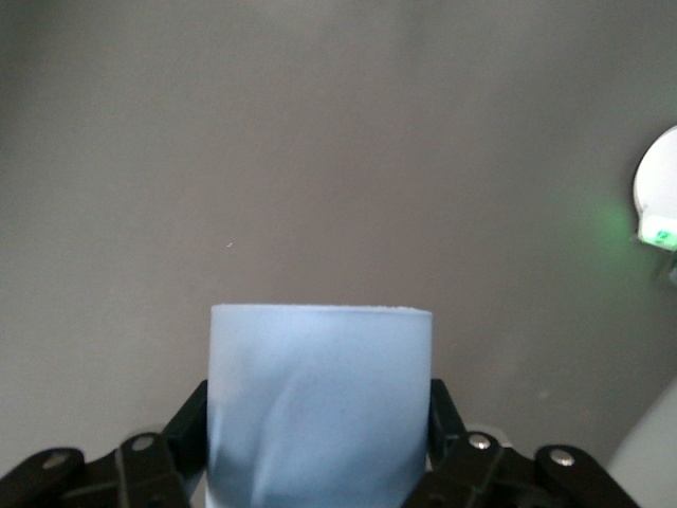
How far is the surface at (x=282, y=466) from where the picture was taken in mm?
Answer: ~114 mm
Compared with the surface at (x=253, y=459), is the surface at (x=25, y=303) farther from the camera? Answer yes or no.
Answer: yes
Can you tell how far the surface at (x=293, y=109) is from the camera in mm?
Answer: ~510 mm
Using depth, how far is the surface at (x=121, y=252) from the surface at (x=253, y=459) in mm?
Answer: ~507 mm
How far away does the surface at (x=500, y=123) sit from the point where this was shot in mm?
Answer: ~526 mm
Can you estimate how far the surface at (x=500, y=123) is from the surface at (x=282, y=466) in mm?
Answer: ~521 mm
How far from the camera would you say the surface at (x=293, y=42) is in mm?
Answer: ~491 mm
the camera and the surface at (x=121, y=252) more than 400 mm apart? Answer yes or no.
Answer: yes
